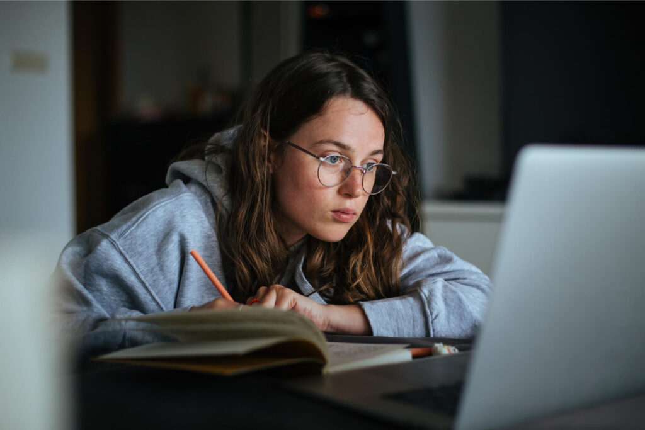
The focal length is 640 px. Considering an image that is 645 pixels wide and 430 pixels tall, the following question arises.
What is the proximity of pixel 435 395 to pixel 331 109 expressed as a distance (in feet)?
2.66

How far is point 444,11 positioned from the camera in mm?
3619

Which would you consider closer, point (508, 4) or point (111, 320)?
point (111, 320)

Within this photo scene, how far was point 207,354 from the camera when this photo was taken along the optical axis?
22.4 inches

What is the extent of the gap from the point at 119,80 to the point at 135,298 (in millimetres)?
4688

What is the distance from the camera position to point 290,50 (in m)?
4.25

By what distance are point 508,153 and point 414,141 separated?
1.72ft

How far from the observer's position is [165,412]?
1.63ft

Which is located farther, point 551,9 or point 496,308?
point 551,9

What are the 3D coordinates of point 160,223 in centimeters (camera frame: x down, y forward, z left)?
(2, 113, 29)

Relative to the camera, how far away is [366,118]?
1271 mm

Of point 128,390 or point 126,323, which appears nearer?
point 128,390

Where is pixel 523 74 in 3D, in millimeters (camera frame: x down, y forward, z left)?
(-722, 3273, -1031)

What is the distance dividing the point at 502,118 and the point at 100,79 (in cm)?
354

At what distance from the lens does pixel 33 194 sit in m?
2.89

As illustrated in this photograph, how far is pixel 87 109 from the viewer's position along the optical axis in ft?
17.4

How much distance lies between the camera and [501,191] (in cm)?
340

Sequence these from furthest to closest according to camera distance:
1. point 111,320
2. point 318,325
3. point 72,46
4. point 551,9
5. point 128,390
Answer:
point 72,46, point 551,9, point 318,325, point 111,320, point 128,390

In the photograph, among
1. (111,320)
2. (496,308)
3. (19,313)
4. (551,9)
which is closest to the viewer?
(19,313)

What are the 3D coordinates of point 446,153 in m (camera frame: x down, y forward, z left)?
(-0.35, 3.67, -0.72)

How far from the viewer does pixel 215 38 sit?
16.5 feet

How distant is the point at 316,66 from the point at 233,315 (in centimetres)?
82

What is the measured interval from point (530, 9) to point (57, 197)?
2490mm
